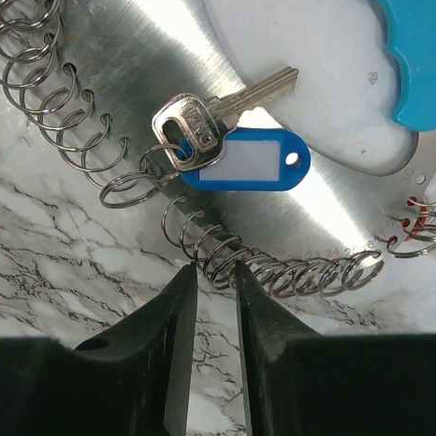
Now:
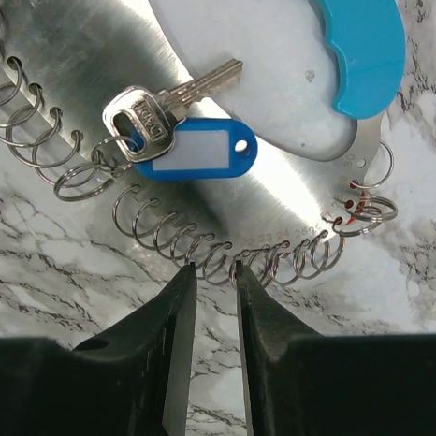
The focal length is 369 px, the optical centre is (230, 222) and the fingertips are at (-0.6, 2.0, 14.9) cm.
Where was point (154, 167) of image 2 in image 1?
[201, 176]
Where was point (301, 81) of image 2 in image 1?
[363, 84]
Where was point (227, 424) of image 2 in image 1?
out of view
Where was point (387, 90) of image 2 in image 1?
out of view
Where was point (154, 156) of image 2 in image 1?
[202, 166]
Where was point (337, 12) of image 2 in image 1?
[401, 17]
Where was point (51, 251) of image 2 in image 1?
[102, 258]
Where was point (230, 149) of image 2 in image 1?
[281, 161]
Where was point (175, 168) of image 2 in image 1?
[222, 179]
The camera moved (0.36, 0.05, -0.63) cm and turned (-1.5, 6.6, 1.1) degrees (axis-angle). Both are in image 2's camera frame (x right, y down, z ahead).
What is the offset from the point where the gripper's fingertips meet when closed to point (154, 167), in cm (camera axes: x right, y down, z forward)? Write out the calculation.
Same point in image 1: (201, 176)
Lens distortion: small
With the camera's turn undone = (201, 176) rotated by (1.5, -6.6, -1.1) degrees = (156, 166)
Disparity in x = 156 - 154 = 2 px, too small to triangulate
Depth by eye: about 13.8 cm
Right of the camera = (x - centre x) * depth / focal length = (154 - 230) * 13.8 / 369 = -2.8 cm
Down from the camera = (y - centre y) * depth / focal length = (167 - 222) * 13.8 / 369 = -2.1 cm
Offset = (right, down, depth) - fingertips = (-2.8, -2.1, 13.8) - (-0.6, 2.0, 14.9) = (-2.2, -4.1, -1.1) cm
Is that point where the fingertips would close? no
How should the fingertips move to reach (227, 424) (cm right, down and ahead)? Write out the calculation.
Same point in image 1: out of view, so can't triangulate
Depth by eye: about 22.8 cm
Right of the camera = (x - centre x) * depth / focal length = (227 - 230) * 22.8 / 369 = -0.2 cm
Down from the camera = (y - centre y) * depth / focal length = (424 - 222) * 22.8 / 369 = 12.5 cm
Offset = (right, down, depth) - fingertips = (-0.2, 12.5, 22.8) - (-0.6, 2.0, 14.9) = (0.4, 10.5, 7.9) cm
Is that point where the fingertips would close? no
